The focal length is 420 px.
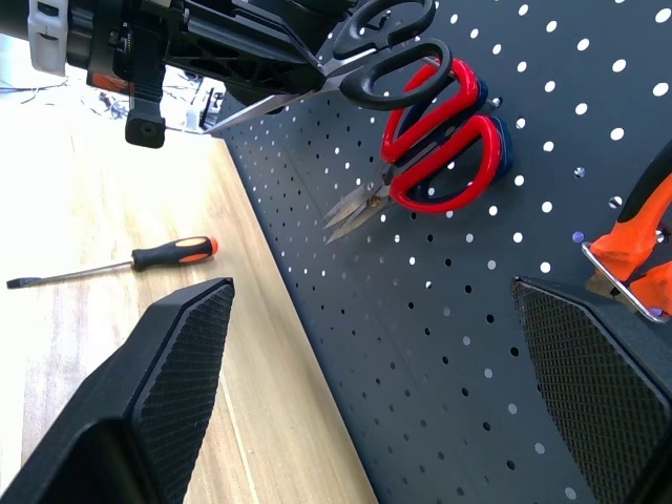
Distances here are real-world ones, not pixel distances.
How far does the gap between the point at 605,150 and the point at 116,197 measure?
43.4 centimetres

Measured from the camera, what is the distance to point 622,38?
19.3 centimetres

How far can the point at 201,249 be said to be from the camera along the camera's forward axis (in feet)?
1.374

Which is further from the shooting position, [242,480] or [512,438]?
[242,480]

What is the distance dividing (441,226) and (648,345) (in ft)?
0.702

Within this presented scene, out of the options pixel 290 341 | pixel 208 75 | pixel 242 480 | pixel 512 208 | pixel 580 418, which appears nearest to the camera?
pixel 580 418

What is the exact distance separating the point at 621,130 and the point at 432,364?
175mm

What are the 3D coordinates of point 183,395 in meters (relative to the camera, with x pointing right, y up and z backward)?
(-0.026, -0.025, -0.071)

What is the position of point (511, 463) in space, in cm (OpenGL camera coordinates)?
(10.6, -12.6, -24.2)

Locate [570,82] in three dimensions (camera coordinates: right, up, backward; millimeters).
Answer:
(123, 87, -211)

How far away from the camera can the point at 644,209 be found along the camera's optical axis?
0.541 ft

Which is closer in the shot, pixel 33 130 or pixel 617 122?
pixel 617 122

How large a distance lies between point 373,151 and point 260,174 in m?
0.219

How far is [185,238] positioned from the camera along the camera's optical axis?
16.80 inches

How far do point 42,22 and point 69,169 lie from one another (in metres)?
0.339

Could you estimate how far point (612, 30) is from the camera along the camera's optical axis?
0.197 m

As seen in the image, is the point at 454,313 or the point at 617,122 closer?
the point at 617,122

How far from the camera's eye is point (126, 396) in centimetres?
5.9

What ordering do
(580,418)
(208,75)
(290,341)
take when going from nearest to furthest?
(580,418) → (208,75) → (290,341)

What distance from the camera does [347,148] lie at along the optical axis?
364 mm

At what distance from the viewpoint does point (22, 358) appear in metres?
0.288

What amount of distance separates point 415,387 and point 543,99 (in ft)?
0.665

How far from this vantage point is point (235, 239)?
47.0cm
